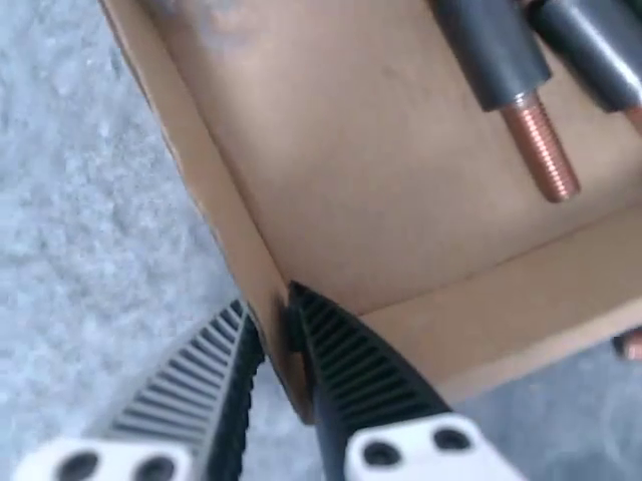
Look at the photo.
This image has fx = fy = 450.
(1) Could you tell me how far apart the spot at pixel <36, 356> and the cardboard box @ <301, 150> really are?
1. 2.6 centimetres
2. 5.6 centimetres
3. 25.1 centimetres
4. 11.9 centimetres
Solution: 4
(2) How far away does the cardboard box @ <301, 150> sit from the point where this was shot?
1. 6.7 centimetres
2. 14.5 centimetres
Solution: 2
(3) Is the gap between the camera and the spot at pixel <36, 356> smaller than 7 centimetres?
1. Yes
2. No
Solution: 2
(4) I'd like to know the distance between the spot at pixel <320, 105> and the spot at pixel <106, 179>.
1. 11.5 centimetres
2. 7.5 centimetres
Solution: 2
